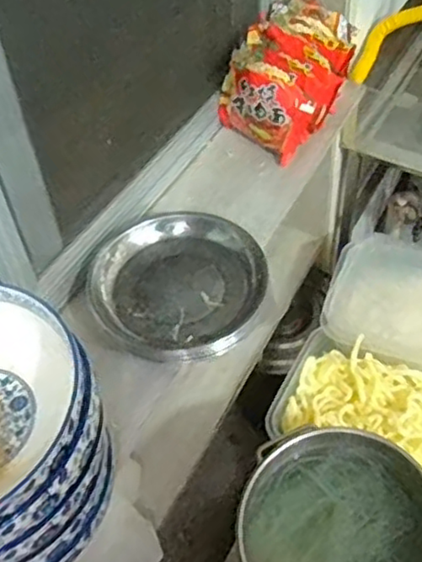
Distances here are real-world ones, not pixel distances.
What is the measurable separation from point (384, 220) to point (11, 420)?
1.36 metres

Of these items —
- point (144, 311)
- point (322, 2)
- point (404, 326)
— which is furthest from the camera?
point (404, 326)

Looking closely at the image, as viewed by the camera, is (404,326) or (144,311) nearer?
(144,311)

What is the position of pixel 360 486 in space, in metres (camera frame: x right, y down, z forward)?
(0.208, 0.279, 0.906)

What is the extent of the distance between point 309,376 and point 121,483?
0.34 metres

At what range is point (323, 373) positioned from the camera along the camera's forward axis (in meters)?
1.13

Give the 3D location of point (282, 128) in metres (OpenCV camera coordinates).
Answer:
(0.107, -0.227, 0.946)

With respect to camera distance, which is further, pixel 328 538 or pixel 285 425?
pixel 285 425

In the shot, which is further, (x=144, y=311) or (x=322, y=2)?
(x=322, y=2)

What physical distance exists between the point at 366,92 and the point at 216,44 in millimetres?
286

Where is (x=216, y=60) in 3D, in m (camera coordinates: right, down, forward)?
(0.010, -0.407, 1.177)

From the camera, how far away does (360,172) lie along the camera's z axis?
132.4 centimetres

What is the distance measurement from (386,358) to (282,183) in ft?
1.26

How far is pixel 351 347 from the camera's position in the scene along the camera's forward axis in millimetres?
1142

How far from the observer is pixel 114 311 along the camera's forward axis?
0.78 metres

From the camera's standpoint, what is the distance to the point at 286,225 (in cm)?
137.5

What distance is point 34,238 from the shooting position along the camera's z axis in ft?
2.48

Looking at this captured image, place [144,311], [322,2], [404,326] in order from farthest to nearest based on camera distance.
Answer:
[404,326] > [322,2] > [144,311]

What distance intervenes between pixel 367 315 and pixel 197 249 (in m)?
0.47

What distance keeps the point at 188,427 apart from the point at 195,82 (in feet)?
2.08

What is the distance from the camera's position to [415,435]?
1.02m

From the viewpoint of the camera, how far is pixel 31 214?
74.2cm

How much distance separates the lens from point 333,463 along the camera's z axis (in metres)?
0.92
